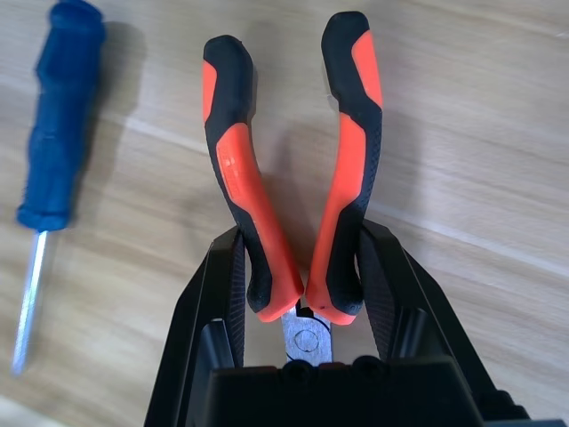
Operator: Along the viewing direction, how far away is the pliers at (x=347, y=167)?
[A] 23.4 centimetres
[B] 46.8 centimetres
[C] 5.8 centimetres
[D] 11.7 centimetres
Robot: [D] 11.7 centimetres
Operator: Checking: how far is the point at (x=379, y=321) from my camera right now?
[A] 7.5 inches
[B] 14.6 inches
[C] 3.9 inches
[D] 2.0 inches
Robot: [C] 3.9 inches
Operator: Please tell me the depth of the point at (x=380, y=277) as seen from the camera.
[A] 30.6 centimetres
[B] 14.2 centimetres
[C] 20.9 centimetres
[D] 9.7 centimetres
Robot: [D] 9.7 centimetres
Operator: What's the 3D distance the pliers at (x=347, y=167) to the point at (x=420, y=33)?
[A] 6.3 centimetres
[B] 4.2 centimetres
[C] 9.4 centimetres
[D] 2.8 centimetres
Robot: [A] 6.3 centimetres
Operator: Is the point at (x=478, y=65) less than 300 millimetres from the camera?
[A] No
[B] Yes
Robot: [B] Yes
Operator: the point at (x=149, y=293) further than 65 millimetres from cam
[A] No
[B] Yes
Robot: [B] Yes
